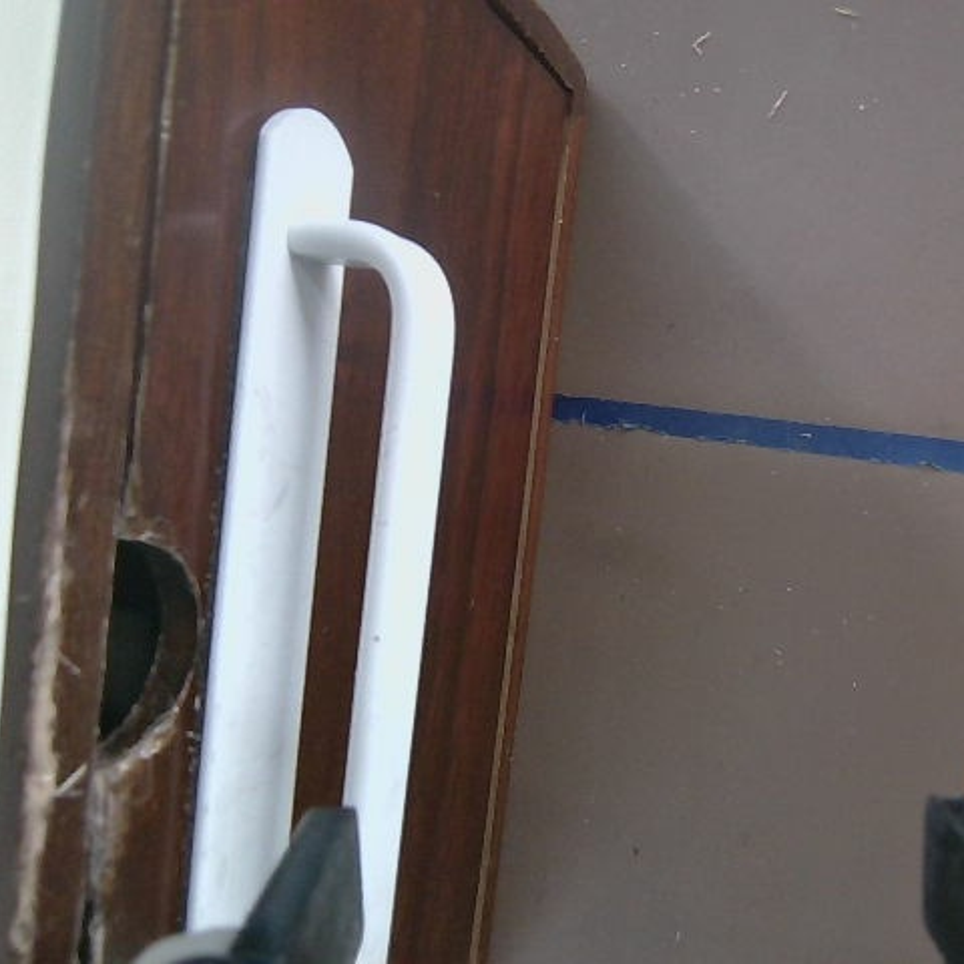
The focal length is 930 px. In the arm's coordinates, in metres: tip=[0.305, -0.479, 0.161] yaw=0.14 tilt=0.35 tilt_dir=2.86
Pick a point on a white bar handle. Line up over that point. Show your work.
White bar handle: pixel (306, 169)
Where the gripper would land: (761, 672)
Gap right in the image ≈ -0.061 m
Gap up in the image ≈ 0.121 m
Image right, in the arm's axes = (cos(yaw), sin(yaw)) = (cos(0.14), sin(0.14)) = (0.990, 0.140)
Image up, in the arm's axes = (-sin(yaw), cos(yaw)) = (-0.140, 0.990)
Move = gap right * image right + gap up * image up = -0.061 * (0.990, 0.140) + 0.121 * (-0.140, 0.990) = (-0.077, 0.111) m
Goal = tip + move = (0.305, -0.479) + (-0.077, 0.111) = (0.228, -0.368) m
Length of the move = sqrt((-0.077)^2 + 0.111^2) = 0.135 m
Already lined up (within 0.02 m)? 0.135 >= 0.02, so no
